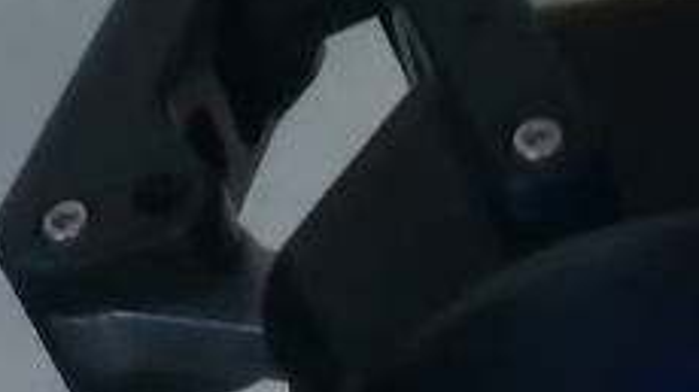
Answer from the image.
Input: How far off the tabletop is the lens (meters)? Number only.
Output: 0.368
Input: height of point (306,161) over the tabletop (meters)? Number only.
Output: 0.000
